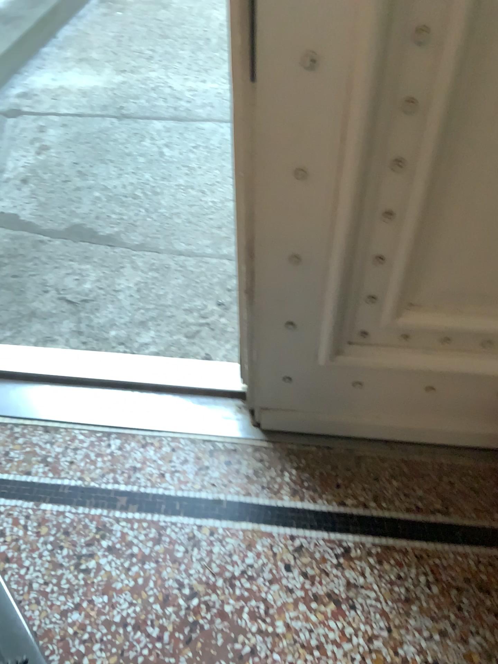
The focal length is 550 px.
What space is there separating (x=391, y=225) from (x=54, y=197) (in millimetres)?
1818

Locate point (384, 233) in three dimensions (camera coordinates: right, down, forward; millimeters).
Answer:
(259, -175, 1058)

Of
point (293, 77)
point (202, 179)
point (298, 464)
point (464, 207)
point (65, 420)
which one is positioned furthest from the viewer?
point (202, 179)

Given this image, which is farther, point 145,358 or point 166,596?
point 145,358

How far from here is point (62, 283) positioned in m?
2.01

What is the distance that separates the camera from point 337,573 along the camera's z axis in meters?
1.27

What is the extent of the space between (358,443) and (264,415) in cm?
26

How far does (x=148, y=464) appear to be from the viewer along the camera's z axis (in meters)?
1.48

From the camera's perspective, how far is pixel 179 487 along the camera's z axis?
1429 millimetres

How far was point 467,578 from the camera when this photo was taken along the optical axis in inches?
49.5

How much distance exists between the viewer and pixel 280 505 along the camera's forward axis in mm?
1383

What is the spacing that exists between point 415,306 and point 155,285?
41.9 inches

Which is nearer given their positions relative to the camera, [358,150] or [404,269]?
[358,150]

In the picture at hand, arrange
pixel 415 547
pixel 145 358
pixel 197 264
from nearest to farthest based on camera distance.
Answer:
pixel 415 547 < pixel 145 358 < pixel 197 264

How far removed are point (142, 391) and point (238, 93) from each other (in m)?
0.97

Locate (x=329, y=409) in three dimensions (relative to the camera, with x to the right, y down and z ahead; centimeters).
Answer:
(21, 22, 144)

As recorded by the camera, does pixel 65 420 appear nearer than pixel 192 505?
No

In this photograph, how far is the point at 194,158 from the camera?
263 centimetres

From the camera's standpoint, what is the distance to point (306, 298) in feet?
3.90

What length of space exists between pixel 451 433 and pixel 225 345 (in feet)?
2.36

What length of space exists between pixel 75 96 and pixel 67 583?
2731 millimetres

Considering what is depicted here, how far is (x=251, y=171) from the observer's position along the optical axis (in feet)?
3.38

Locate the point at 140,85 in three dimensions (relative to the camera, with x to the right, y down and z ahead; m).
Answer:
(-0.63, -1.40, 3.24)
